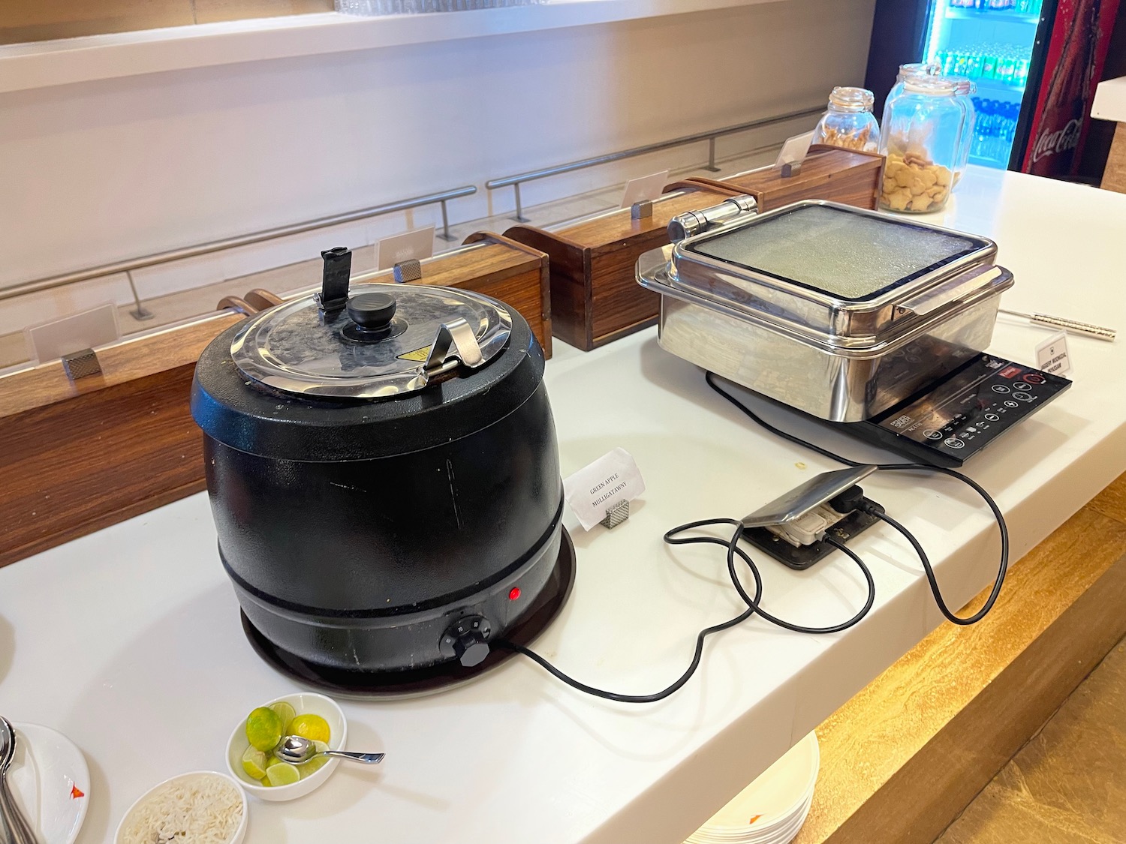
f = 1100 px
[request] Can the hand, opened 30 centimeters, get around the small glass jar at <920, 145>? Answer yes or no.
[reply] yes
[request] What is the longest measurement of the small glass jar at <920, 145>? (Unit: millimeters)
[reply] 241 millimeters
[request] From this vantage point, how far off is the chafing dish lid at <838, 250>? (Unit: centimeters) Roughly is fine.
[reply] 130 centimeters
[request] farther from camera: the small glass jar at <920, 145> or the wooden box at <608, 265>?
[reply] the small glass jar
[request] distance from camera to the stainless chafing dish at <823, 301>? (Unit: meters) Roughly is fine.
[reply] 1.18 meters
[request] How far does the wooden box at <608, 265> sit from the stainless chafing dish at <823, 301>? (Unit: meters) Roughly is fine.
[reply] 0.40 meters
